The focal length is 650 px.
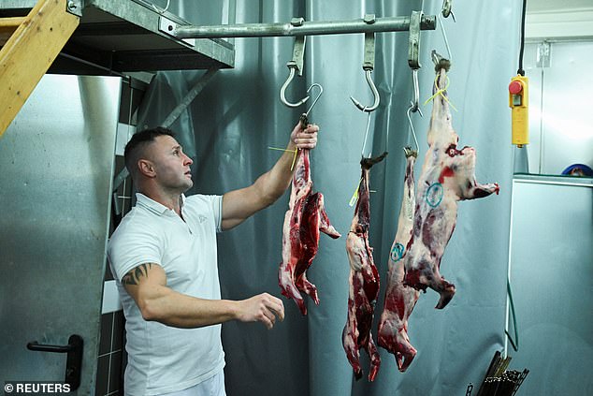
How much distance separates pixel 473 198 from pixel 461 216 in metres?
0.67

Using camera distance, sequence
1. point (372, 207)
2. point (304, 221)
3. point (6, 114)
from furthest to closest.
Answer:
1. point (372, 207)
2. point (304, 221)
3. point (6, 114)

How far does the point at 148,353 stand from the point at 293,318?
2.23 ft

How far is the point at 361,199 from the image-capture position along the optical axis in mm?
2074

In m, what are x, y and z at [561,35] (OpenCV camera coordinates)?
(1.46, -0.90, 3.56)

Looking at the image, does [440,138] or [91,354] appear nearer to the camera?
[440,138]

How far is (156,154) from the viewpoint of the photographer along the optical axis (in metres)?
2.57

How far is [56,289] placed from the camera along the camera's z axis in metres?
2.36

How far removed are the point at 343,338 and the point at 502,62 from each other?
47.6 inches

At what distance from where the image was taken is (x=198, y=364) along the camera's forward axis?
2396mm

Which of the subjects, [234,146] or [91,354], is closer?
[91,354]

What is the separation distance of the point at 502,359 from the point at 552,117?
1.70m

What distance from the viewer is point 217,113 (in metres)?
2.97

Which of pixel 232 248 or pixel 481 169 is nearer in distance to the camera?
pixel 481 169

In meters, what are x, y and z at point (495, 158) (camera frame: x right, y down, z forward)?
(0.75, -0.15, 2.44)

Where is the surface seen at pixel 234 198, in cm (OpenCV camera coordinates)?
(-26, 0, 269)

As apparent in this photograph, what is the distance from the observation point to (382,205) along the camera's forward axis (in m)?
2.65

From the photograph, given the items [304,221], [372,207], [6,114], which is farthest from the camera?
[372,207]

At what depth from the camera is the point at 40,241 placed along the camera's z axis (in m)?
2.39

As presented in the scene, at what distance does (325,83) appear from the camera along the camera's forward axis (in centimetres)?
266

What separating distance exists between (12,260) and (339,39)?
60.6 inches

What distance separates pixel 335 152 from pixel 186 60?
2.50 ft

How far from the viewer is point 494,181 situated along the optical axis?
243 centimetres
